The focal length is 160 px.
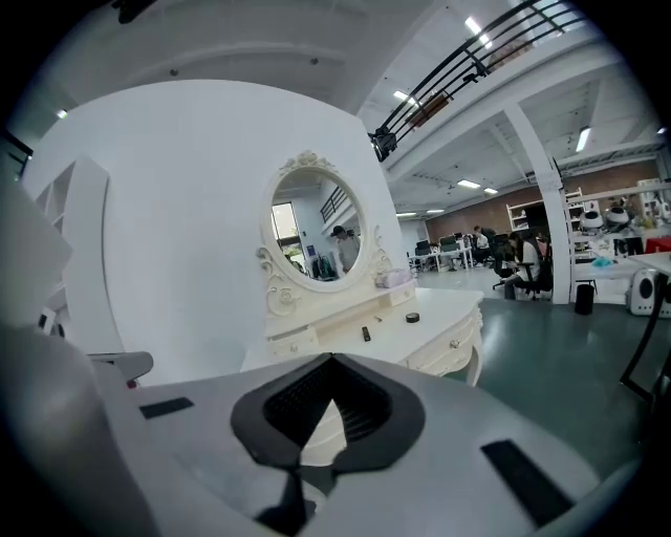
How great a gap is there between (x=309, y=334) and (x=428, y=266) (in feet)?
19.14

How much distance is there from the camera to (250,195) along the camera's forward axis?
625mm

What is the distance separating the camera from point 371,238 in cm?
80.1

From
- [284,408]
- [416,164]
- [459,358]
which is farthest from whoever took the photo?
[416,164]

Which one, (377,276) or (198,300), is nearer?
(198,300)

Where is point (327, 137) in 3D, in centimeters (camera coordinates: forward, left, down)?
(77.4, 4.7, -82.2)

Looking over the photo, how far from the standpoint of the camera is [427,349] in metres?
0.40

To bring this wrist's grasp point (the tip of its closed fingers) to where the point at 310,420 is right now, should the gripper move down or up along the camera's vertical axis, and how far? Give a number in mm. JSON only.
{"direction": "down", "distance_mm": 38}

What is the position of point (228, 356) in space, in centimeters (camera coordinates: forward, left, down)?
(57.0, 46.8, 35.2)

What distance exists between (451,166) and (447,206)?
233.7 centimetres

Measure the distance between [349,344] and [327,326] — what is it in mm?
201

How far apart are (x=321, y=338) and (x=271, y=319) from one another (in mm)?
225

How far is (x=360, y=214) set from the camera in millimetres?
805

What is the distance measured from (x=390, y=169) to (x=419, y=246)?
2.94 meters

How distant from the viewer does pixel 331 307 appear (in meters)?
0.65

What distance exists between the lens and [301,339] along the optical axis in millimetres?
491

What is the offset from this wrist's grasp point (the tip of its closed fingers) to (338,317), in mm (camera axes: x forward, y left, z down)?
(548, -18, 124)

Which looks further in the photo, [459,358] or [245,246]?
[245,246]

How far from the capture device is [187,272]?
0.52 meters

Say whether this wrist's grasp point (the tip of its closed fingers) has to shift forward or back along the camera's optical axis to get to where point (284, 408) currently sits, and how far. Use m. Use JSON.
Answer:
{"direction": "back", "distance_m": 0.045}

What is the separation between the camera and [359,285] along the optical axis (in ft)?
2.55

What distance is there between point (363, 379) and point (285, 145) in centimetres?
99.8

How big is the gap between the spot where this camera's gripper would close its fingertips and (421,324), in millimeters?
493

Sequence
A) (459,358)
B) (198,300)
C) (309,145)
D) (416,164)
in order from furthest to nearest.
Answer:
(416,164), (309,145), (198,300), (459,358)

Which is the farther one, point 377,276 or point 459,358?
point 377,276

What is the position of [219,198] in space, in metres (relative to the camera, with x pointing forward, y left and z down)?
(0.573, 0.514, -0.340)

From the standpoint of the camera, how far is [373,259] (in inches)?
31.76
